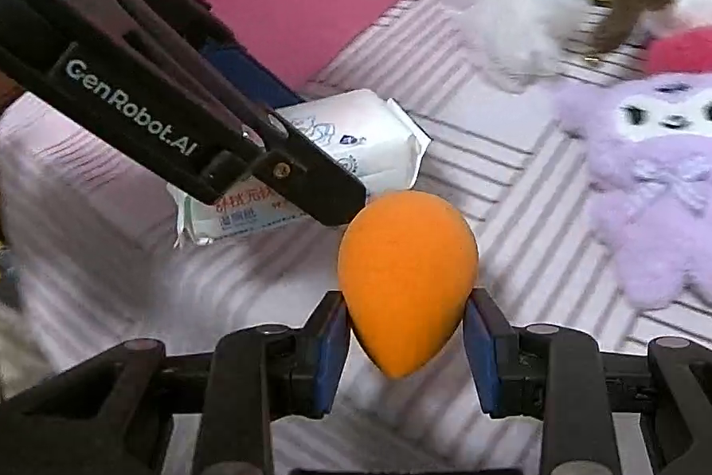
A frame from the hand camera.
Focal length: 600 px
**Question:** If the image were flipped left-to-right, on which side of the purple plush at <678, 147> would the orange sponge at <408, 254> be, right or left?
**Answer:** Right.

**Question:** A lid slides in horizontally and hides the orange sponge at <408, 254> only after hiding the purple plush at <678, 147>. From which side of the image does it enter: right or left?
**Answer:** Right.

